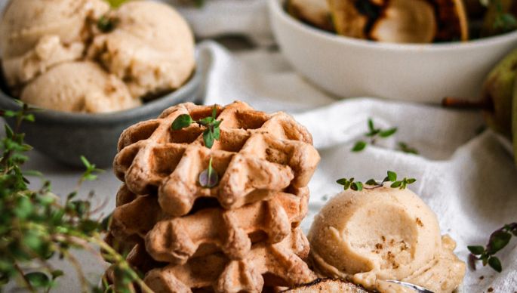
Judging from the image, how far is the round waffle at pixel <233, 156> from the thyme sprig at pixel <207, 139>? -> 0.8in
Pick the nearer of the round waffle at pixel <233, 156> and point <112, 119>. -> The round waffle at pixel <233, 156>
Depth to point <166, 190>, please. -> 14.5in
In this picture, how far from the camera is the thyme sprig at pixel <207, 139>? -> 15.6in
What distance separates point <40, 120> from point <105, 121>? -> 1.6in
